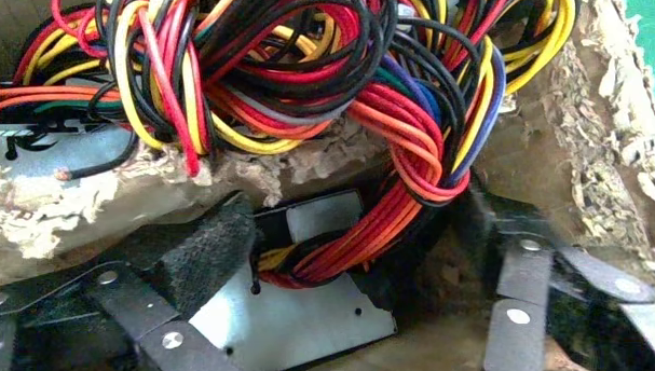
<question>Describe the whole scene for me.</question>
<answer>Two dark gripper fingers with grey metal links come in from the bottom corners, on either side of a silvery metal box. A thick bundle of red, orange, black and yellow wires comes out of the box and spreads into a tangle across the top. The surroundings are brownish with rough, shredded-looking edges, and a bit of green shows at the top right.</answer>
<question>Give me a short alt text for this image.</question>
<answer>Gripper fingers over a metal box with a thick bundle of multicolored wires, in a container with ragged, torn-looking edges.</answer>
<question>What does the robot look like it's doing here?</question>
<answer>It seems to be reaching in to pick up the metal box with the cables attached, though it isn't clear that it has a grip yet.</answer>
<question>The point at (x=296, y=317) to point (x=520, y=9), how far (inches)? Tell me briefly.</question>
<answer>That's roughly 5.5 inches.</answer>
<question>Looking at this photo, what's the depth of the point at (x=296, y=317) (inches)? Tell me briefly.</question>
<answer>I'd estimate 7.6 inches.</answer>
